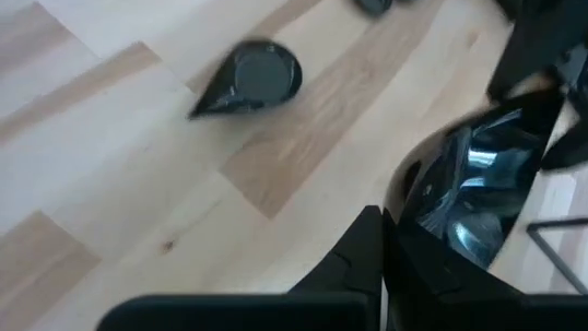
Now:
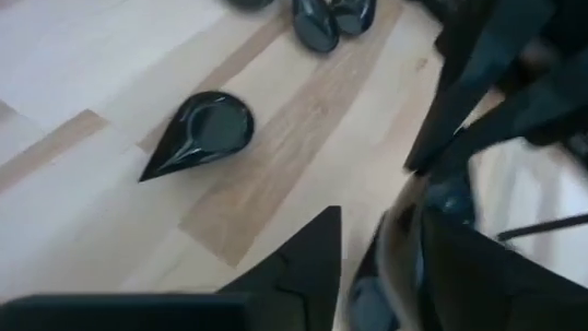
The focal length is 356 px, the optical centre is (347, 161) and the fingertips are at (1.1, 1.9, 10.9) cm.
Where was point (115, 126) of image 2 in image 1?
[164, 63]
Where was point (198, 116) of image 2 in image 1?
[247, 63]
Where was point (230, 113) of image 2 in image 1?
[278, 64]
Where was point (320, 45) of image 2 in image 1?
[373, 6]
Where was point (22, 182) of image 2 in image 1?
[75, 107]
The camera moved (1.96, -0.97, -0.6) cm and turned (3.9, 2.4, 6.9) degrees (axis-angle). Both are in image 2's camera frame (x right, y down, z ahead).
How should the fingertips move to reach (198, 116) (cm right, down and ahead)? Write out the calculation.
Same point in image 1: (247, 63)
Lens distortion: small
With the camera's turn undone = (247, 63) rotated by (-3.9, -2.4, -6.9) degrees = (223, 101)
Parallax in x = 223 - 198 = 25 px
Pixels from centre = 223 - 347 = -124 px
Depth = (focal length × move right - pixels from centre × move ahead) / parallax = (356 × 1.96 - (-124) × (-0.6)) / 25 = (697.76 - 74.4) / 25 = 623.36 / 25 = 24.9 cm
Right of the camera = (x - centre x) × depth / focal length = (198 - 347) × 24.9 / 356 = -10.4 cm
Down from the camera = (y - centre y) × depth / focal length = (116 - 161) × 24.9 / 356 = -3.1 cm
From the fingertips = (right, down, depth) - fingertips = (-10.4, -3.1, 24.9) - (1.1, 1.9, 10.9) = (-11.5, -5.0, 14.0) cm
Would closing now pinch that exact spot? no
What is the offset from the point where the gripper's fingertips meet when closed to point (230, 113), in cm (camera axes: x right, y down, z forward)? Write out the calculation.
Same point in image 1: (278, 64)
Lens distortion: small
With the camera's turn undone = (278, 64) rotated by (-3.9, -2.4, -6.9) degrees = (254, 99)
Parallax in x = 254 - 230 = 24 px
Pixels from centre = 254 - 347 = -93 px
Depth = (focal length × move right - pixels from centre × move ahead) / parallax = (356 × 1.96 - (-93) × (-0.6)) / 24 = (697.76 - 55.8) / 24 = 641.96 / 24 = 26.7 cm
Right of the camera = (x - centre x) × depth / focal length = (230 - 347) × 26.7 / 356 = -8.8 cm
Down from the camera = (y - centre y) × depth / focal length = (113 - 161) × 26.7 / 356 = -3.6 cm
From the fingertips = (right, down, depth) - fingertips = (-8.8, -3.6, 26.7) - (1.1, 1.9, 10.9) = (-9.9, -5.5, 15.8) cm
Would closing now pinch that exact spot? no
